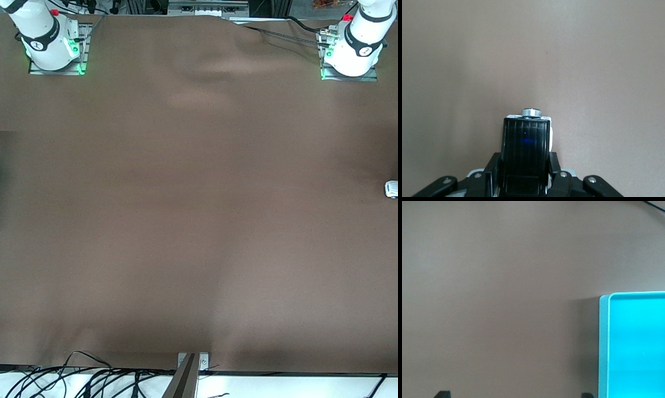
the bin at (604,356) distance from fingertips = 36.9 centimeters.
